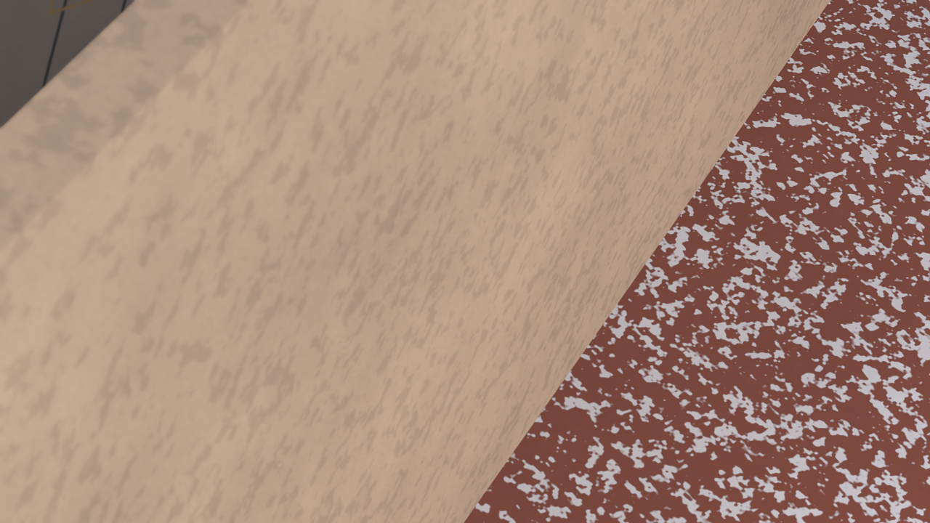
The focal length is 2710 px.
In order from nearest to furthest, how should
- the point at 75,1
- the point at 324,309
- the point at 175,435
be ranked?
1. the point at 175,435
2. the point at 324,309
3. the point at 75,1

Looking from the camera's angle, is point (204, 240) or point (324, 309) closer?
point (204, 240)

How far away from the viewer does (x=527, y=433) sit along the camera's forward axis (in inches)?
21.84

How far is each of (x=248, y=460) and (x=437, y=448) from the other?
0.11 m

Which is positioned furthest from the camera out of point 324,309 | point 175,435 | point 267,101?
point 324,309

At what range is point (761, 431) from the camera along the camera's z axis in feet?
1.86

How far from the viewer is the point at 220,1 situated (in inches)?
11.49

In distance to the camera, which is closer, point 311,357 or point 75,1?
point 311,357

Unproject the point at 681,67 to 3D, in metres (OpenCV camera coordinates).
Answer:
(0.043, -0.038, 0.534)

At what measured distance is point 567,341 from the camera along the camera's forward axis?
1.807ft

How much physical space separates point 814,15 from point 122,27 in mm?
397

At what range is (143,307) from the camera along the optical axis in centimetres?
30.5

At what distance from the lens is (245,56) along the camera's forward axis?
0.30 meters

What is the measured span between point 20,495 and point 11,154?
0.04 m

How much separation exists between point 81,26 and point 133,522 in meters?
0.11

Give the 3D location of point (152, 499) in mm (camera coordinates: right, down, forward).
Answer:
(-39, 30, 340)

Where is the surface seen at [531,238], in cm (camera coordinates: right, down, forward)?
(1.2, -0.4, 47.7)

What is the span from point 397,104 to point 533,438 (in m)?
0.20

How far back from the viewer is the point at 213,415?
13.71 inches

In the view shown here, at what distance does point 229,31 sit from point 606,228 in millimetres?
252

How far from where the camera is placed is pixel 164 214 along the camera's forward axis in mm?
298

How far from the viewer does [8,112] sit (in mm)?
422

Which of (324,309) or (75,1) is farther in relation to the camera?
(75,1)
